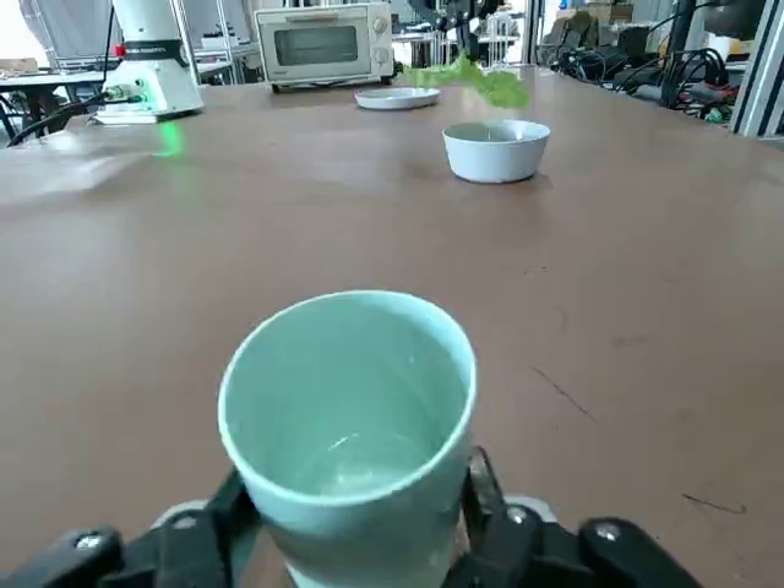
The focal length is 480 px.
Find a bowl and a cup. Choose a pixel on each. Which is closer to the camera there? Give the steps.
Bowl: at (488, 152), depth ≈ 49.0 cm
Cup: at (347, 398), depth ≈ 16.2 cm
Depths: 16.2 < 49.0
Answer: cup
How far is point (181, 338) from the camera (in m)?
0.289
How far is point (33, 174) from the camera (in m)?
0.663
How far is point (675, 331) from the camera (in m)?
0.270
